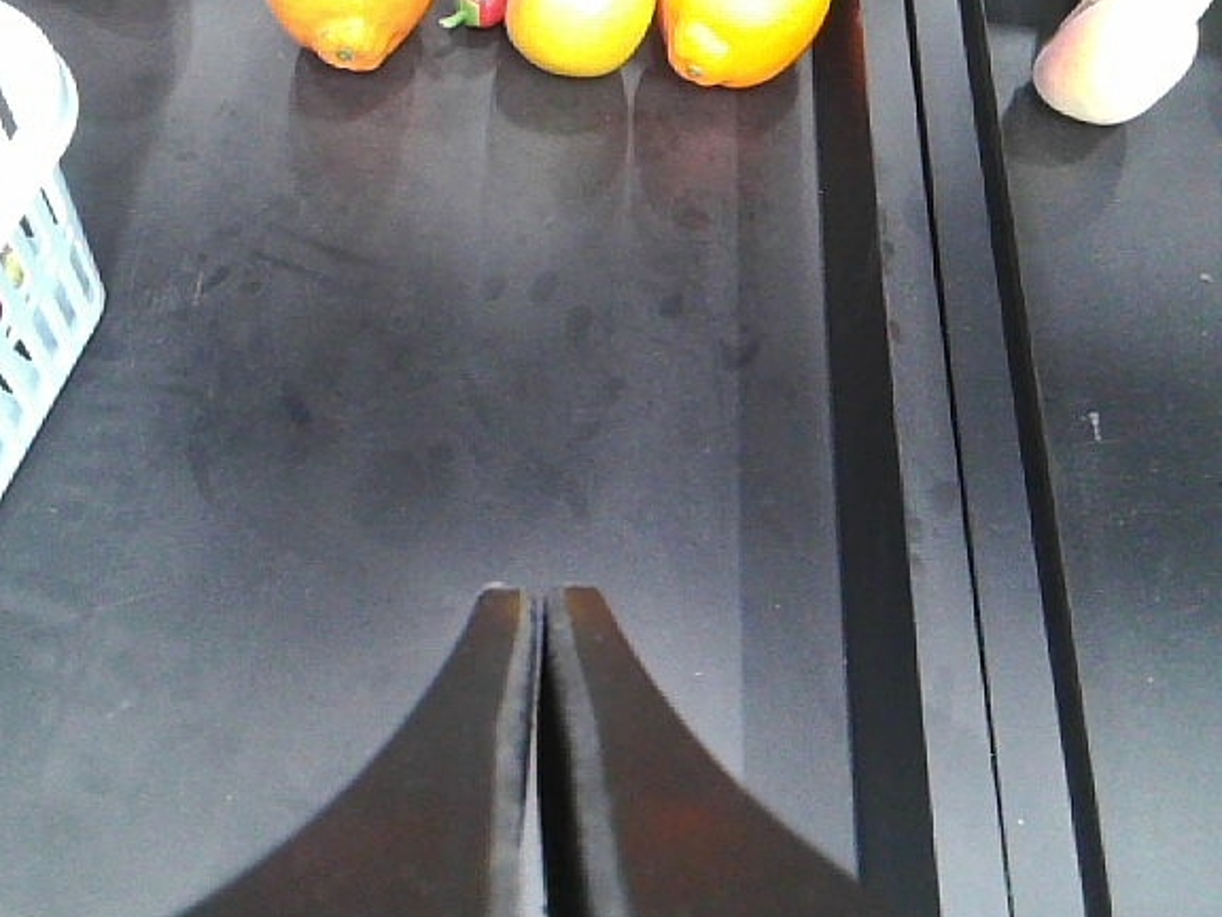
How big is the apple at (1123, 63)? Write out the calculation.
Actual size ≈ 6.8 cm
Opposite edges: (1068, 15), (1160, 96)
Size in the image = √((1160 − 1068)² + (96 − 15)²) = 123 px
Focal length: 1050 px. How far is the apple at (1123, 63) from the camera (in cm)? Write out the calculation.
Depth = focal length × actual size ÷ size in the image = 1050 × 6.8 ÷ 123 = 58.0 cm
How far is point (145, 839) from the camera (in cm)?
39.7
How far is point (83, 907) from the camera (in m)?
0.38
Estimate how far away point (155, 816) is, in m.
0.40
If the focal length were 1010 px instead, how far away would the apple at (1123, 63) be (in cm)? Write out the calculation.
Depth = focal length × actual size ÷ size in the image = 1010 × 6.8 ÷ 123 = 55.8 cm
